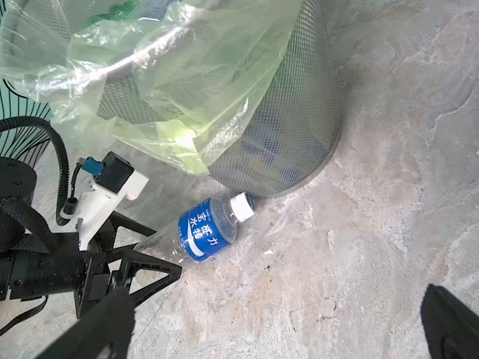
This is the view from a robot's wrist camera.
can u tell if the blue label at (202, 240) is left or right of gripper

Left

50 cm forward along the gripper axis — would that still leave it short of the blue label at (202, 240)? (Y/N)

N

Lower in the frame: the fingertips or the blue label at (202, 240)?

The fingertips

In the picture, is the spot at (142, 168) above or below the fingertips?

Above

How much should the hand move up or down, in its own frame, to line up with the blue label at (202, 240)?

17.2 cm down

